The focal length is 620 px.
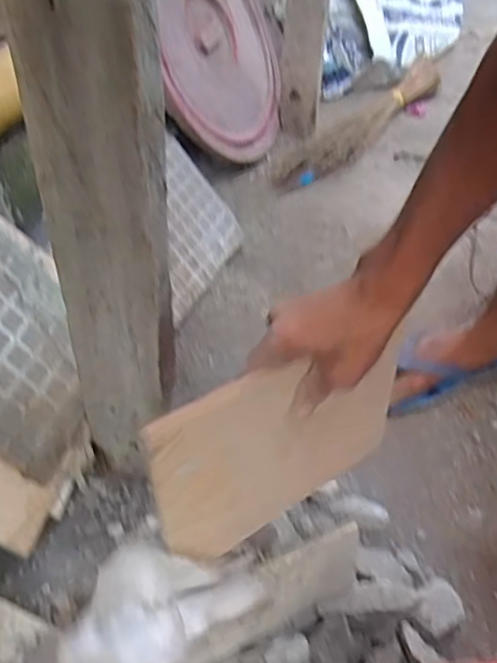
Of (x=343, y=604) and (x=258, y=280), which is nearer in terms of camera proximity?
(x=343, y=604)

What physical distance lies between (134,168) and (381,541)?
477 mm

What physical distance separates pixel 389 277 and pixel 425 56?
3.976ft

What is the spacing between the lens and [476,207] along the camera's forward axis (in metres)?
0.40

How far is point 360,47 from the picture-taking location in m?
1.38

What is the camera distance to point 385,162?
1.21m

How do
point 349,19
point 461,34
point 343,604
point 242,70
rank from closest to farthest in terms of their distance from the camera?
1. point 343,604
2. point 242,70
3. point 349,19
4. point 461,34

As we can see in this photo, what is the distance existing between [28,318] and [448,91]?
1.13 meters

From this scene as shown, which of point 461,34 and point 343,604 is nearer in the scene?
point 343,604

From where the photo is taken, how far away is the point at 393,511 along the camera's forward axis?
0.71 meters

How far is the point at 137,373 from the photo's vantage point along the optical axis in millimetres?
595

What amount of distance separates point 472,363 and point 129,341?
0.47 m

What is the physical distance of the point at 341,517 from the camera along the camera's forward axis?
2.255 feet

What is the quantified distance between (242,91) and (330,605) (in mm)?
910

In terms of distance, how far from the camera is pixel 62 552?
655 millimetres

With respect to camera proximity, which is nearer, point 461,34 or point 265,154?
point 265,154

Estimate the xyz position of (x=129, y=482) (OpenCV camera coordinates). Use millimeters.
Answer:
(-137, 174, 716)

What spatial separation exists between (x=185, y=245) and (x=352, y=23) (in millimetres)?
785

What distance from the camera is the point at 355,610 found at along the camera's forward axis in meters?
0.59

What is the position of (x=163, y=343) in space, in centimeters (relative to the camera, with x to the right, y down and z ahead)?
(-7.8, 1.1, 56.8)

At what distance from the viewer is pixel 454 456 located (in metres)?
0.78

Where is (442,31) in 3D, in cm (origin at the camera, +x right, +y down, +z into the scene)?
(46.3, -71.6, 148.7)

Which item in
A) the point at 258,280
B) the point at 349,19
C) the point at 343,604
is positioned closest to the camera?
the point at 343,604
